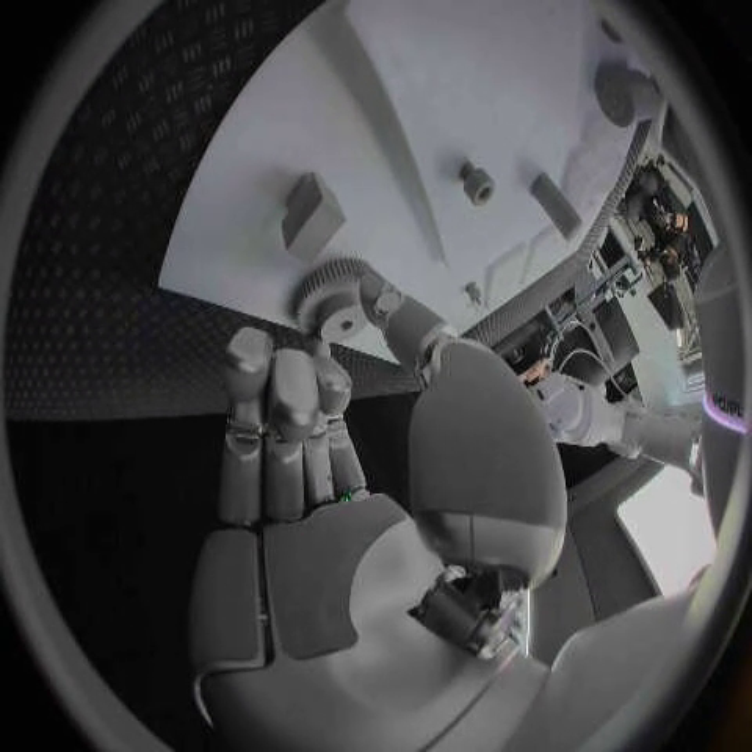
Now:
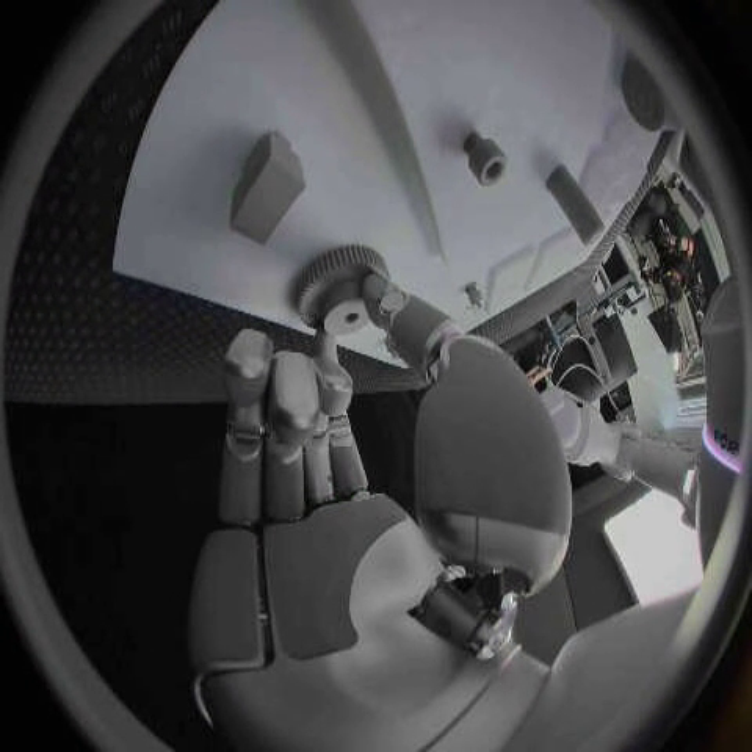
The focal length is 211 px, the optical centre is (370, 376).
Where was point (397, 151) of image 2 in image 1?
[406, 181]
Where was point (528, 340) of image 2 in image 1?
[529, 332]
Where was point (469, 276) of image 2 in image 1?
[468, 276]
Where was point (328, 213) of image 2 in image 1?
[350, 234]
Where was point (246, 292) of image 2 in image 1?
[278, 304]
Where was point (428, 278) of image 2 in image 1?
[432, 281]
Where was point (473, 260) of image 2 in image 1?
[471, 262]
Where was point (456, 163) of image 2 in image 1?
[454, 188]
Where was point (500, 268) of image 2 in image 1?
[496, 267]
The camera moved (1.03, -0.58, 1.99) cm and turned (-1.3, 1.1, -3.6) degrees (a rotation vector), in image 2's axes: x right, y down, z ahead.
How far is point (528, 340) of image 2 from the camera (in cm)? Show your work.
Same point in image 1: (529, 332)
Lens distortion: too large to triangulate
Depth ~ 115.2 cm
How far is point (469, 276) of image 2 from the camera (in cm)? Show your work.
Same point in image 1: (468, 276)
Lens distortion: too large to triangulate
Depth ~ 17.8 cm
